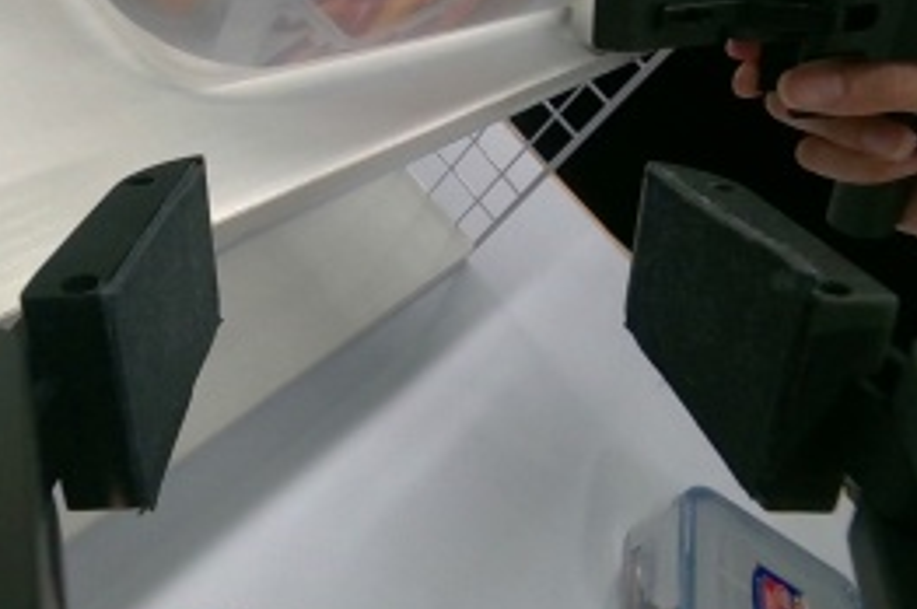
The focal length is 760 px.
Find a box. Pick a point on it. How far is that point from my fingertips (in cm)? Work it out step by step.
Where the fingertips would meet: pixel (408, 202), depth ≈ 10.8 cm
Box: pixel (733, 593), depth ≈ 35.3 cm
Ahead = object depth − fingertip depth = 35.3 − 10.8 = 24.5 cm
Right of the fingertips ≈ 16.3 cm
Down from the fingertips ≈ 17.2 cm
Distance = √(ahead² + right² + down²) = √(24.5² + 16.3² + 17.2²) = 34.1 cm
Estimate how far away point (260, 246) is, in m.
0.388
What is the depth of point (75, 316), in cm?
7.3
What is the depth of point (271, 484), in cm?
33.2
